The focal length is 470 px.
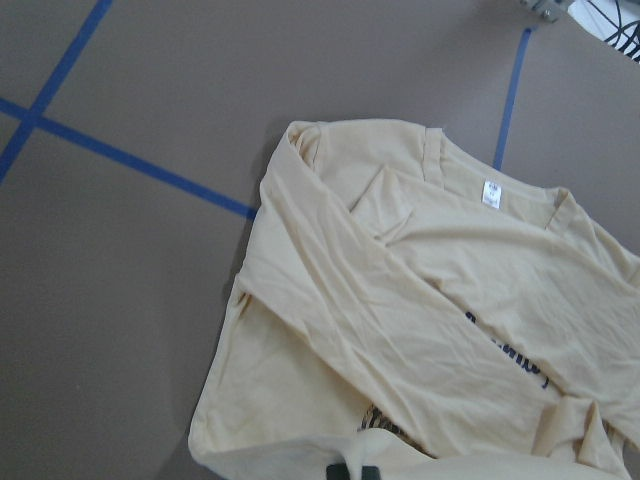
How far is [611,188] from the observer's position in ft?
1.77

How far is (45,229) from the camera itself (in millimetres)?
340

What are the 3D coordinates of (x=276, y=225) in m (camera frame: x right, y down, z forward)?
(-0.037, -0.015, 0.396)

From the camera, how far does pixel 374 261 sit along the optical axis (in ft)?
1.36

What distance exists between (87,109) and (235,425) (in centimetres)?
27.3

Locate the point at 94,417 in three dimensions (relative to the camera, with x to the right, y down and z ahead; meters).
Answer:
(-0.157, 0.122, 0.323)

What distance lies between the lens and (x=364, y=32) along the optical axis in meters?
0.48

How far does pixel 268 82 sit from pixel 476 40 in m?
0.26

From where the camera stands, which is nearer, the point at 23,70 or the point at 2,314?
the point at 2,314

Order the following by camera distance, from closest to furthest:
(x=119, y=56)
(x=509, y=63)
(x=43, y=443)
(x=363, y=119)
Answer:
(x=43, y=443) < (x=119, y=56) < (x=363, y=119) < (x=509, y=63)

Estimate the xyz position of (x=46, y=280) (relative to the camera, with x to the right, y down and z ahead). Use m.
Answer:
(-0.196, 0.027, 0.333)

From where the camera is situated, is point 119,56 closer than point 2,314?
No

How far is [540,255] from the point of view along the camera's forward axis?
1.561 ft

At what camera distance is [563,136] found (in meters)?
0.53

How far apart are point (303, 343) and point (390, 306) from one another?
85mm

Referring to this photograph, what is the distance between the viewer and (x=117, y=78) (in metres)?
0.39

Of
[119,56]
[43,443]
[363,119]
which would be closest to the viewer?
[43,443]

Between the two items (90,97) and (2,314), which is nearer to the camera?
(2,314)

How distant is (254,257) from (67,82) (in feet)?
0.67

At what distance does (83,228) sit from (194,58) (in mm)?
177

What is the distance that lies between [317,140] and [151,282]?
19.1cm

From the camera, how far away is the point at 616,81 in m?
0.59

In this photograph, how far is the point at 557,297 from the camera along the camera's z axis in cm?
46.7
